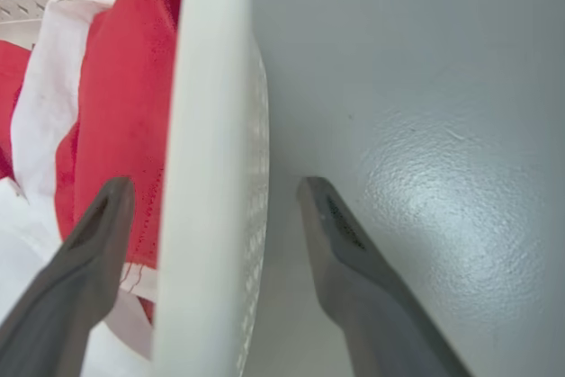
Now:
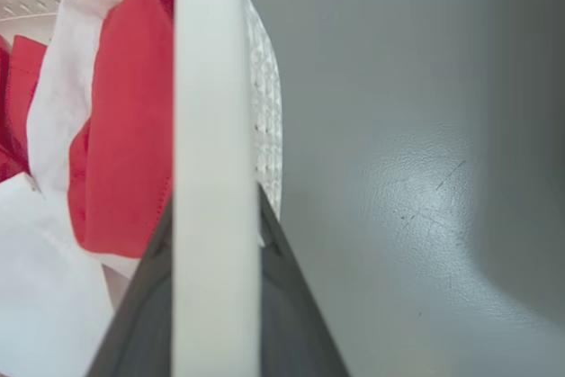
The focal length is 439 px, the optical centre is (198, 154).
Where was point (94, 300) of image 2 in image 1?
out of view
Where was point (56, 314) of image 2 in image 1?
out of view
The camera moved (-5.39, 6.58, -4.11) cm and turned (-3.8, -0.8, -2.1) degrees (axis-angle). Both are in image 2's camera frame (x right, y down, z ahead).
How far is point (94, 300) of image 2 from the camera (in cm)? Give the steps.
Same point in image 1: out of view, so can't triangulate
Estimated depth ≈ 16.1 cm
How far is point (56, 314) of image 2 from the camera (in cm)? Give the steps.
Same point in image 1: out of view, so can't triangulate
Estimated depth ≈ 16.4 cm
